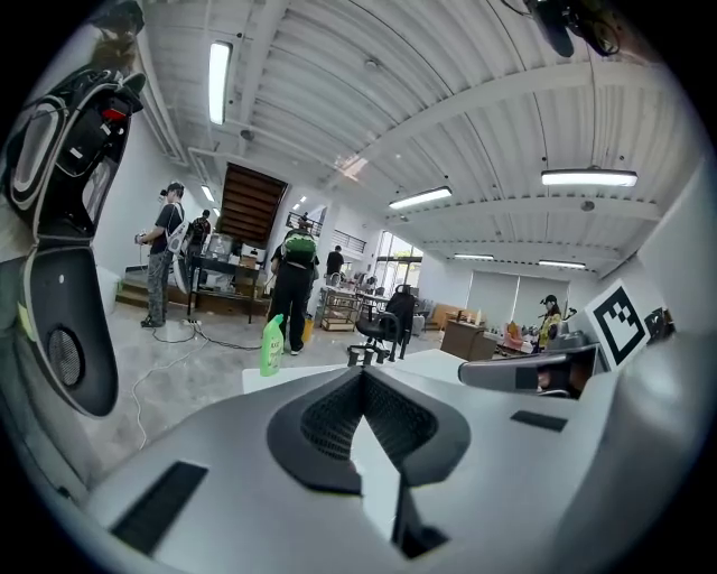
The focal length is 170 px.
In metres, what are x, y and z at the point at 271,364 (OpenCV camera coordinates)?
(-0.318, 0.291, 0.539)

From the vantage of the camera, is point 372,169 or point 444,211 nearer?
point 372,169

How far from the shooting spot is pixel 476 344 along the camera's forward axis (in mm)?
2035

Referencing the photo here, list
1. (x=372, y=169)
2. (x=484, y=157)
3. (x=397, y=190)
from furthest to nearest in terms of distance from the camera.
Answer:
(x=397, y=190) > (x=372, y=169) > (x=484, y=157)

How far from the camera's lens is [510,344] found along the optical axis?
367.9cm

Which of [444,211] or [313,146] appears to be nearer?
[313,146]

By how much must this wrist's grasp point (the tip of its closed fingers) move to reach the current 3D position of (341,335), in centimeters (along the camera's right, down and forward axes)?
(-32.9, 83.8, 275.6)

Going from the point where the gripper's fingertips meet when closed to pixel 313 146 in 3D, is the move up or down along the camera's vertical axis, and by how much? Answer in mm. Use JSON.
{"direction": "up", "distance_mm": 2153}

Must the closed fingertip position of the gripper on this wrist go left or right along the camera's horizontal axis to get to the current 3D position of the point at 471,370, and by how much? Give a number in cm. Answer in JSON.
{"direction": "right", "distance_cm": 10.1}

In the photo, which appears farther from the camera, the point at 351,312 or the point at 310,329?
the point at 351,312

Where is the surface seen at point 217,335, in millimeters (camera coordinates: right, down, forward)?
(-1647, 594, 1584)

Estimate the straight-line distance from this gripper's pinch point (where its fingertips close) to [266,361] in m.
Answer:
0.572

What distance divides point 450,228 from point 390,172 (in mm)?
2165

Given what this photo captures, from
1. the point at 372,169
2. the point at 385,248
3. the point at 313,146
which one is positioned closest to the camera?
the point at 313,146

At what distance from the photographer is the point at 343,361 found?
1.974 meters

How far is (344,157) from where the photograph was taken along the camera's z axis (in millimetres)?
2272

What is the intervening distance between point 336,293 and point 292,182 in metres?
2.325

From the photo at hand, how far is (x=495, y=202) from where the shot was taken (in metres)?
2.184

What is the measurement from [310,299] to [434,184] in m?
3.038

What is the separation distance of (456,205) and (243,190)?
430.8 centimetres

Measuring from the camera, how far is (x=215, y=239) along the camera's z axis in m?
2.872

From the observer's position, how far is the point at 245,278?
2.561m

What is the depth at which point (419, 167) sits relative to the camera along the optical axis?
2133 millimetres

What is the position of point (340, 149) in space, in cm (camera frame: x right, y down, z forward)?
(-28.9, -200.8, 210.6)

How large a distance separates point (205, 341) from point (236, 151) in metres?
3.013

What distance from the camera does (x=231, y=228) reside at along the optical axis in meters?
3.369

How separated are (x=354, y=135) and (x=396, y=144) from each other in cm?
58.3
